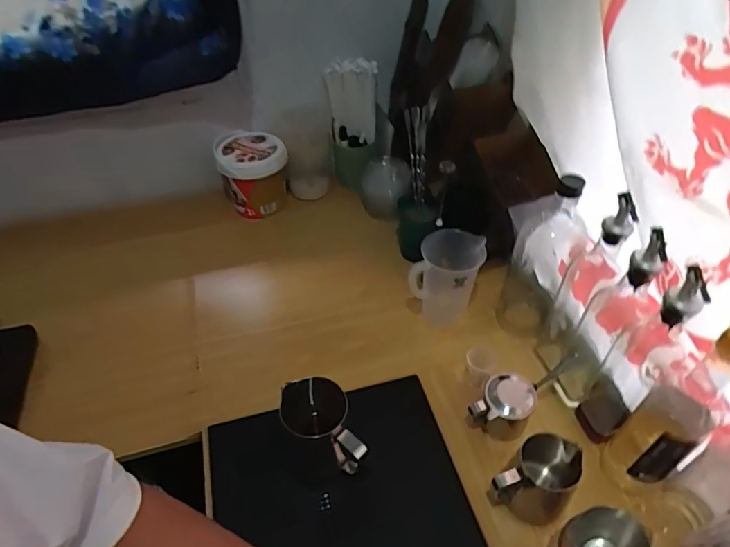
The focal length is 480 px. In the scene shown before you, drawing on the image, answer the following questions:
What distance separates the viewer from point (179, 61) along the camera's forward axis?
796 millimetres

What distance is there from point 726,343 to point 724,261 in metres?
0.088

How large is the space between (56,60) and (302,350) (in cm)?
60.9

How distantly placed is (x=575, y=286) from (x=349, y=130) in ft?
1.774

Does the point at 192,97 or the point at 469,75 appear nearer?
the point at 469,75

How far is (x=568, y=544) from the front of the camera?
471 millimetres

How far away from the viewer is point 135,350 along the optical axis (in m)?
0.772

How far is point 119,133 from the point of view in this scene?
88.1cm

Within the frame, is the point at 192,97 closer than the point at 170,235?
Yes

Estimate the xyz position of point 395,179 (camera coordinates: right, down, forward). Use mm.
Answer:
(58, -182, 932)

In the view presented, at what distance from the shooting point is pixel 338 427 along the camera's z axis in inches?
21.04

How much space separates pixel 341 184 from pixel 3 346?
0.654 m

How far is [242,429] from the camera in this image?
0.649m

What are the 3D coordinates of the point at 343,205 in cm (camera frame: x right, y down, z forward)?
(-4.3, -13.8, 98.4)

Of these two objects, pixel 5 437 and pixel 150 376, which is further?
pixel 150 376

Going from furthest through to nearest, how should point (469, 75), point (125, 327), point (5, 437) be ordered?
1. point (125, 327)
2. point (469, 75)
3. point (5, 437)

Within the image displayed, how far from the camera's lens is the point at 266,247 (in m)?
0.966

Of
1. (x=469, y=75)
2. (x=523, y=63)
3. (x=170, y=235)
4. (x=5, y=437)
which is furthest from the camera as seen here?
(x=170, y=235)

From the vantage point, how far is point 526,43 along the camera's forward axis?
63.8 cm

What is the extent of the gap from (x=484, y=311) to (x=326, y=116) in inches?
20.50

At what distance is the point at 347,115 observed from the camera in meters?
0.994

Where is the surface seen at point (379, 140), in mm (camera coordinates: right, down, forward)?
(30, -265, 955)

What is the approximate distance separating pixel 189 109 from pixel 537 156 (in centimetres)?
61.0
